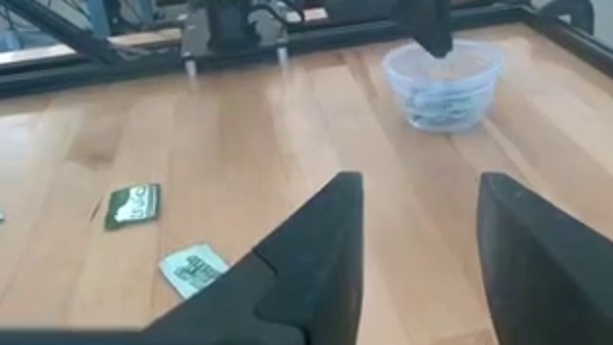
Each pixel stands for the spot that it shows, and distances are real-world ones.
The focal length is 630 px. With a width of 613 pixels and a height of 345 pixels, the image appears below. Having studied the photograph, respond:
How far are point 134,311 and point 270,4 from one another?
1.577 feet

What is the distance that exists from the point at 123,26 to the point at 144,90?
1.514m

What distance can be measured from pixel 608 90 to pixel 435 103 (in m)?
0.189

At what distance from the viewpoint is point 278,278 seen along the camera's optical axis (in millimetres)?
69

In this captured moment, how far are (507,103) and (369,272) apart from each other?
266mm

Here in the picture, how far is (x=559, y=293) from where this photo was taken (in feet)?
0.235

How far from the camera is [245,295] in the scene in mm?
65

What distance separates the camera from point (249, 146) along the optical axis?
565mm

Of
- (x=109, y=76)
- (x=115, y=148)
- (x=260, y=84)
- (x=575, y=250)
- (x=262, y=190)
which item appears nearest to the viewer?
(x=575, y=250)

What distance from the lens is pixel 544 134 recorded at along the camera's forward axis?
515 mm

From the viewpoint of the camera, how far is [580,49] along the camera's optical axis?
65.6 cm

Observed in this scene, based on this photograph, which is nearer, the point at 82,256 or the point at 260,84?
the point at 82,256

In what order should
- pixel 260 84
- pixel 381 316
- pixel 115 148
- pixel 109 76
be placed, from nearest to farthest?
pixel 381 316, pixel 115 148, pixel 260 84, pixel 109 76

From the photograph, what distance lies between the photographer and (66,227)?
0.486 meters

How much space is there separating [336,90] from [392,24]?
16.9 cm

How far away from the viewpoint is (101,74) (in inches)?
29.55

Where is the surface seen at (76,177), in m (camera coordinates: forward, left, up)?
(0.555, 0.192, -0.002)

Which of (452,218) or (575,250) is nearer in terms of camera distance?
(575,250)

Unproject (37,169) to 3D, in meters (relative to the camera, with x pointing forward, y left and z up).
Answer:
(0.576, 0.233, 0.004)

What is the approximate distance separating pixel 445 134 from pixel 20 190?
1.175 ft

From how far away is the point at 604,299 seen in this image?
0.206ft

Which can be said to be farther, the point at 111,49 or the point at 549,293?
the point at 111,49

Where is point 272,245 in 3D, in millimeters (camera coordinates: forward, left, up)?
(78, 4, -8)
